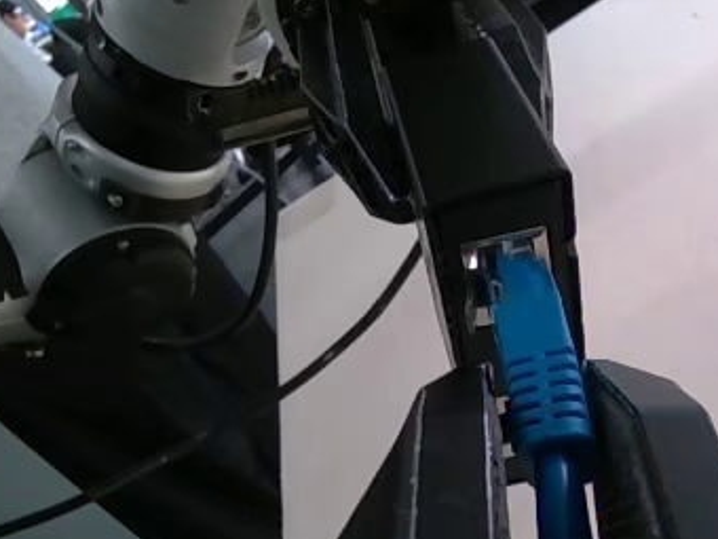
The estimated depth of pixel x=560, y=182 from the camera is 11.3 centimetres.
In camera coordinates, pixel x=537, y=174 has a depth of 11.4 centimetres.
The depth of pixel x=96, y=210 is 29.4 centimetres.
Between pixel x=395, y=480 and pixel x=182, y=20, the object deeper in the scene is pixel x=182, y=20.
